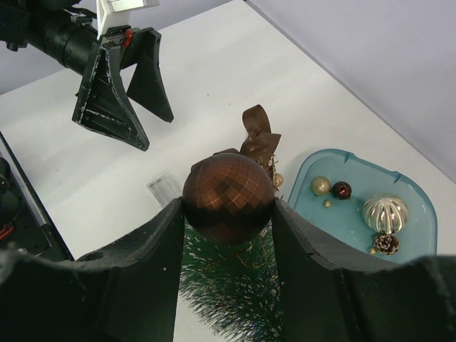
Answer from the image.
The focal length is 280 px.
> In a camera coordinate system whose z axis points into the scene, would the brown faceted ball ornament sit at a lower z than the silver ribbed ball at pixel (385, 211)?
yes
> Suppose the camera were aimed squarely at the silver ribbed ball at pixel (385, 211). Which way, right or left, should it pan to center the brown faceted ball ornament?
left
> If the silver ribbed ball at pixel (385, 211) stays put and the bow is nudged so they separate, which way is the bow nudged, left or right, as the camera sees it?
left
> Laying a cloth over one half of the frame, right or left, which half leaves the dark red ball at pixel (342, 190) covered?
right
> If columns are counted from the image's right edge, is the gold ball at pixel (320, 185)'s column number minus the brown faceted ball ornament's negative or positive?
negative
> Listing the dark red ball at pixel (342, 190) and the bow by position from left to right, someone accidentally reversed the order. Which ended up last, the bow or the dark red ball at pixel (342, 190)?
the bow
